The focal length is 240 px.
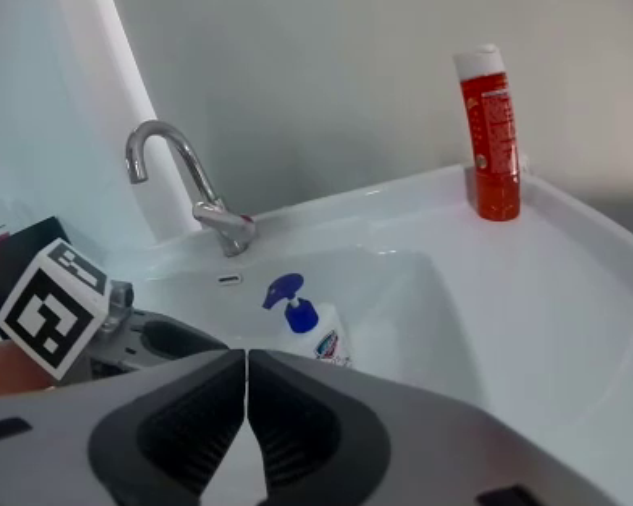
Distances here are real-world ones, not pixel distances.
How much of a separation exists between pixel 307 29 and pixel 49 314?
0.593 meters

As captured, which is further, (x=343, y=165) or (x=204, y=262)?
(x=343, y=165)

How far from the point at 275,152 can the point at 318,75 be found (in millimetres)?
193

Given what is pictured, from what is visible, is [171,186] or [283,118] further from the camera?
[171,186]

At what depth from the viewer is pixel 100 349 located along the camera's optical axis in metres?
0.130

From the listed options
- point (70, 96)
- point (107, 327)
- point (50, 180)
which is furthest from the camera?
point (50, 180)

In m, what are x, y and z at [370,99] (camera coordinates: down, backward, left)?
(-0.299, -0.443, -0.121)

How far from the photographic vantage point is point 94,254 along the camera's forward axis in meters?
0.609

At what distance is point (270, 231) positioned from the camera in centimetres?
43.9

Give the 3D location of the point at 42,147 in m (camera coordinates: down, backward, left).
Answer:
(-0.335, -0.429, 0.873)

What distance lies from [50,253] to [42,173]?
89.3 cm

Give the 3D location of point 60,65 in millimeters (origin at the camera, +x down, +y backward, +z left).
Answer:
(-492, -295, 636)

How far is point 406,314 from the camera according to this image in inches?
13.08

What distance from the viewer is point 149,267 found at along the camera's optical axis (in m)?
0.490

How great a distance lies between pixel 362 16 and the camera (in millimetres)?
367

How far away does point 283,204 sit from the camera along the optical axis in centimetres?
57.9

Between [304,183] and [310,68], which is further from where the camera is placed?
[304,183]

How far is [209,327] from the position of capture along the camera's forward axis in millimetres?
438

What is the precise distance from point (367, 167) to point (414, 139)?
0.111m

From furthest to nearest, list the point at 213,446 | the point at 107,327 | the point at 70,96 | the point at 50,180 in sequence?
the point at 50,180 → the point at 70,96 → the point at 107,327 → the point at 213,446

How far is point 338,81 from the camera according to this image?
432 mm

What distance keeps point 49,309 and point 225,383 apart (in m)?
0.130

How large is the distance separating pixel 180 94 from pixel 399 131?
0.528 metres
